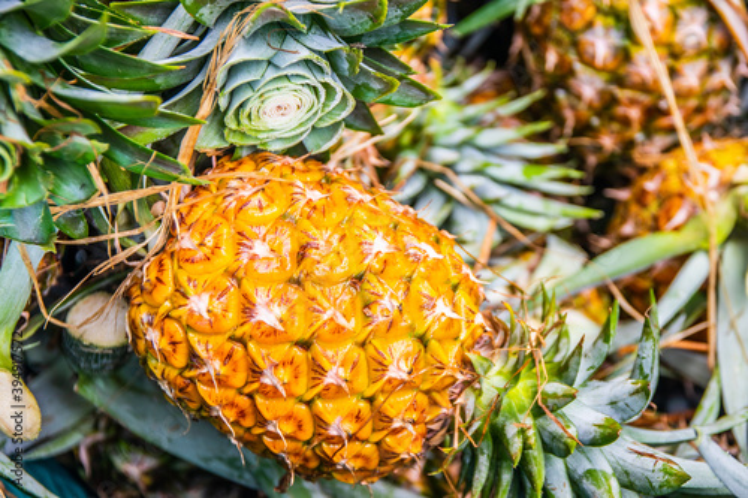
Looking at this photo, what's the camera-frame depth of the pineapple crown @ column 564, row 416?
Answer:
around 333 mm
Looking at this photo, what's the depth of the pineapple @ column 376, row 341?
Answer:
around 327 mm
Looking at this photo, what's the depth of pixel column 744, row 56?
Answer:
around 494 mm
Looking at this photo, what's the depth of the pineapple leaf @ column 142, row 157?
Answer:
around 301 mm
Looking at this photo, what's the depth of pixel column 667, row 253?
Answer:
around 453 mm
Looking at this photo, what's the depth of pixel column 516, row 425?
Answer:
around 329 mm
